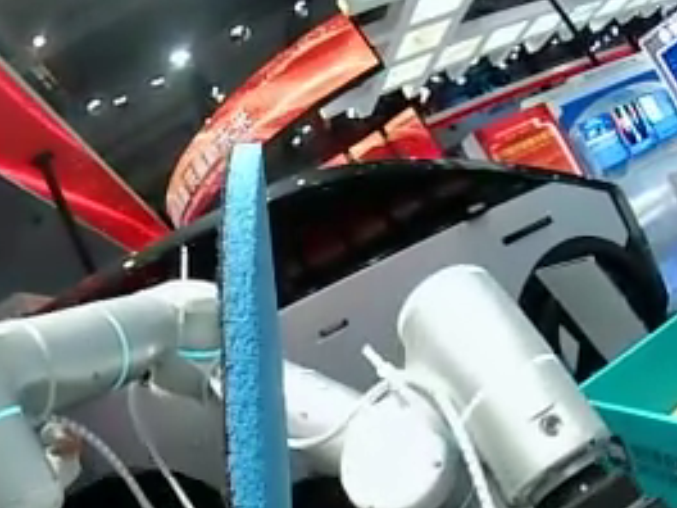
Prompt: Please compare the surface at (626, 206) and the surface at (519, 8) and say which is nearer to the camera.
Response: The surface at (626, 206).

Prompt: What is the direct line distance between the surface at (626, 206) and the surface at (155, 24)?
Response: 5.42 m.

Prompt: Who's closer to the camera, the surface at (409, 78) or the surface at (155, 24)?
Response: The surface at (155, 24).

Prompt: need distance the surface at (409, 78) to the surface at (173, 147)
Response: 3.52 m.

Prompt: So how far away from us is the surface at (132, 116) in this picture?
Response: 6.93 m.

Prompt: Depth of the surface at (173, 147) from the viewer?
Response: 7.53 m.

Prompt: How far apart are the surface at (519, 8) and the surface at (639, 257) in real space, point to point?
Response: 6.22 m.

